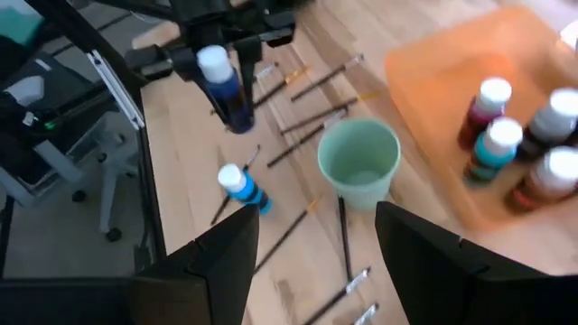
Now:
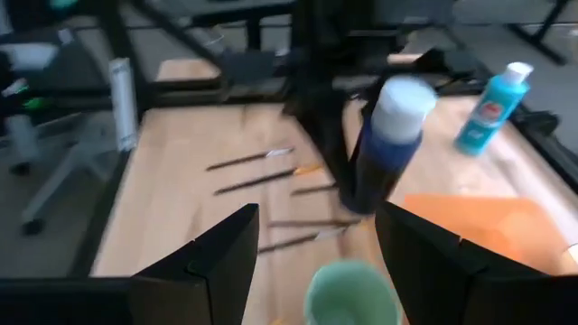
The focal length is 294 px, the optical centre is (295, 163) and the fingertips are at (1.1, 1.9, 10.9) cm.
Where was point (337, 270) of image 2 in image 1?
[339, 133]
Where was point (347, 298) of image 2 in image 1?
[364, 158]
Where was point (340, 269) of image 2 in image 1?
[341, 131]
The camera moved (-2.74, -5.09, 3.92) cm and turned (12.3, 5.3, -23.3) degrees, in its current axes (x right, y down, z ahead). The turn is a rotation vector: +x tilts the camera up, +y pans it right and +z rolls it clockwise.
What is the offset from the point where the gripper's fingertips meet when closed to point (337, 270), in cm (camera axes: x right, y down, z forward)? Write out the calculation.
Match in image 1: (339, 133)
Lens distortion: small
Without the rotation = (339, 133) rotated by (-12.3, -5.3, 23.3) degrees = (308, 209)
Shift in y = 209 − 270 = -61 px
Pixels from centre = 209 − 163 = 46 px
Depth = (focal length × move down − pixels from centre × move ahead) ÷ shift = (294 × (-5.09) − 46 × 3.92) ÷ (-61) = (-1496.46 − 180.32) ÷ (-61) = -1676.78 ÷ (-61) = 27.5 cm
Right of the camera = (x − centre x) × depth ÷ focal length = (337 − 295) × 27.5 ÷ 294 = 3.9 cm
Down from the camera = (y − centre y) × depth ÷ focal length = (270 − 163) × 27.5 ÷ 294 = 10.0 cm
From the fingertips = (right, down, depth) − fingertips = (3.9, 10.0, 27.5) − (1.1, 1.9, 10.9) = (2.8, 8.1, 16.6) cm
Between the fingers? no
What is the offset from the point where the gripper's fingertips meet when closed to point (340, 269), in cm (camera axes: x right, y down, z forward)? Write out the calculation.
Match in image 1: (341, 131)
Lens distortion: small
Without the rotation = (341, 131) rotated by (-12.3, -5.3, 23.3) degrees = (310, 208)
Shift in y = 208 − 269 = -61 px
Pixels from centre = 208 − 163 = 45 px
Depth = (focal length × move down − pixels from centre × move ahead) ÷ shift = (294 × (-5.09) − 45 × 3.92) ÷ (-61) = (-1496.46 − 176.4) ÷ (-61) = -1672.86 ÷ (-61) = 27.4 cm
Right of the camera = (x − centre x) × depth ÷ focal length = (340 − 295) × 27.4 ÷ 294 = 4.2 cm
Down from the camera = (y − centre y) × depth ÷ focal length = (269 − 163) × 27.4 ÷ 294 = 9.9 cm
From the fingertips = (right, down, depth) − fingertips = (4.2, 9.9, 27.4) − (1.1, 1.9, 10.9) = (3.1, 8.0, 16.5) cm
Between the fingers? no
